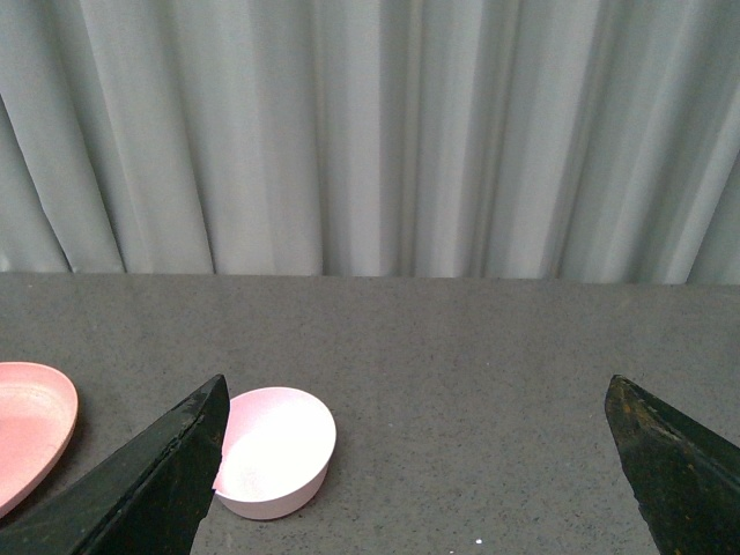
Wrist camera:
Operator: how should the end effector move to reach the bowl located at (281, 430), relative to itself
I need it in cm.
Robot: left 9.7, then down 28.6, then forward 24.6
